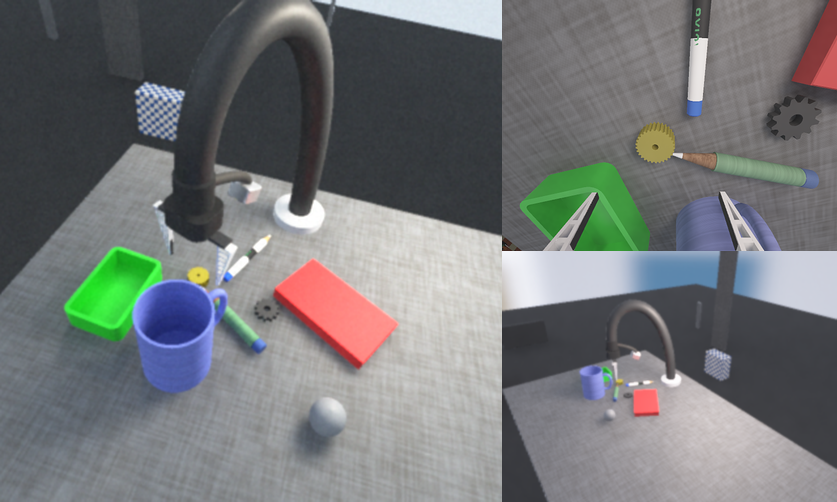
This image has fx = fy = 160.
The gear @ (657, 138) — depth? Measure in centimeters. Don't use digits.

thirteen centimetres

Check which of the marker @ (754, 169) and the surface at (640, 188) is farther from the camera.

the surface at (640, 188)

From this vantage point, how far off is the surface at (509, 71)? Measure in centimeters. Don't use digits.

twelve centimetres

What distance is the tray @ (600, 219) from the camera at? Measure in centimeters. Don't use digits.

nineteen centimetres

